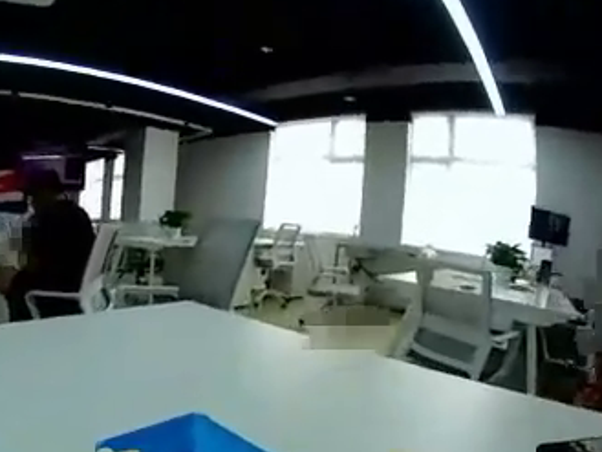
1. How far from the camera would you say pixel [246, 410] is? Tell me briefly.
0.47 meters, roughly.
2. I need to know: is pixel [216, 408] nearer the camera than pixel [280, 116] is? Answer yes or no.
Yes.
3. Compute the norm of the vector from pixel [280, 116] to pixel [313, 134]. Tell me briefly.
Roughly 0.56 meters.
4. Nearer to camera: pixel [138, 189], or pixel [507, 202]? Tell me briefly.
It looks like pixel [507, 202] is nearer.
